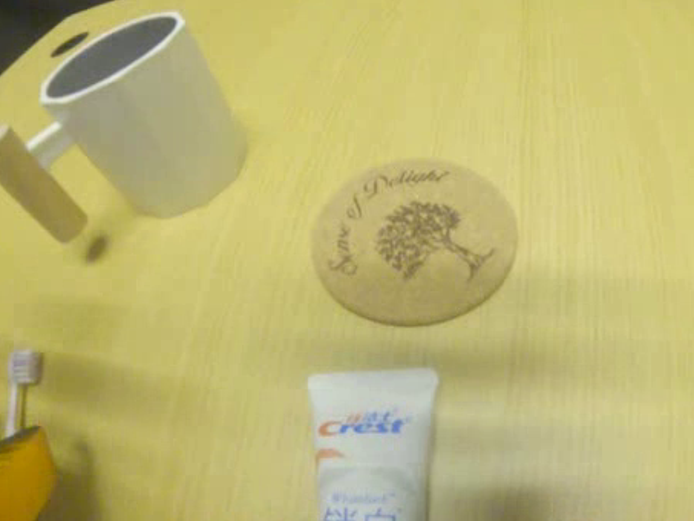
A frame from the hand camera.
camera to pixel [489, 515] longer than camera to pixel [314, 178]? No.
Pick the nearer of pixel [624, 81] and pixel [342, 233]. Pixel [342, 233] sits closer.
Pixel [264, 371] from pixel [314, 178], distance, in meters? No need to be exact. Straight line: 0.10 metres.
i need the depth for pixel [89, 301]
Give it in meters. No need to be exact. I'd estimate 0.22 metres.
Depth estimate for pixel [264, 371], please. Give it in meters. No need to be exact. It's roughly 0.18 metres from the lens.
